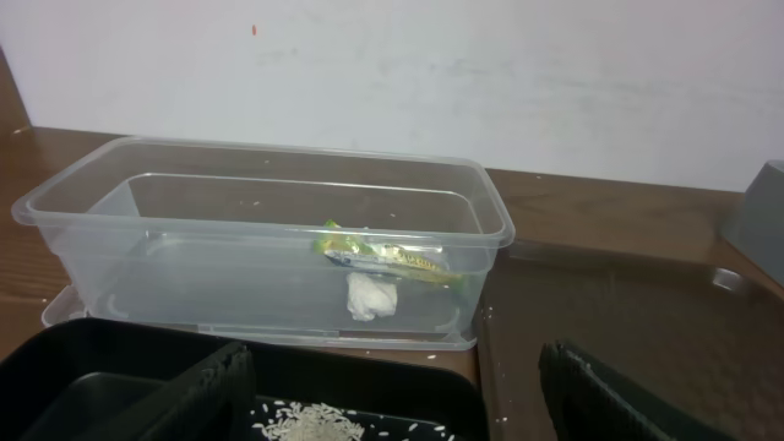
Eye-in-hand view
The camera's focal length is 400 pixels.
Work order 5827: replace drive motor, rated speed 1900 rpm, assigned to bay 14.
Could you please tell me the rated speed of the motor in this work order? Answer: 1900 rpm
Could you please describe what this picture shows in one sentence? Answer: A clear plastic container holding a colourful wrapper and a crumpled white item sits on a brown wooden surface, behind a black tray with white rice-like grains and beside a dark brown tray, with dark gripper fingers at the bottom edge.
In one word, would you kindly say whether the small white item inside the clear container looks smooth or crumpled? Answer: Crumpled
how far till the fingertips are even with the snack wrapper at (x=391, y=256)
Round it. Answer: 16 centimeters
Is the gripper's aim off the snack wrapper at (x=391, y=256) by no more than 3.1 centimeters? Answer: no
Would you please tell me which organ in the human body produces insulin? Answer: The pancreas
